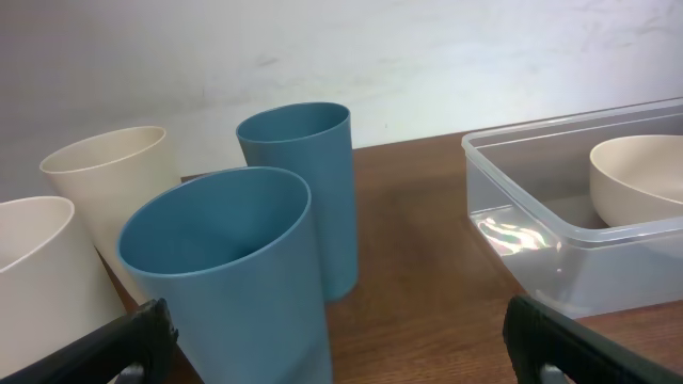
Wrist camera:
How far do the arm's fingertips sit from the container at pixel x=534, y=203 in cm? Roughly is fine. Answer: ~22 cm.
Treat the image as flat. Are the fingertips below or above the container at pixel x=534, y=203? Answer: Below.
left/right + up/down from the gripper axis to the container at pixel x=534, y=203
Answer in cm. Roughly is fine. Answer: 14 cm right, 5 cm down.
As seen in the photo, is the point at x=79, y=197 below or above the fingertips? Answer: Above.
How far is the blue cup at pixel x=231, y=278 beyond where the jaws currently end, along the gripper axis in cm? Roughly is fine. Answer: ~4 cm.
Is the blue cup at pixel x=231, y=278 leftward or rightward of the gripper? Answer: Left.
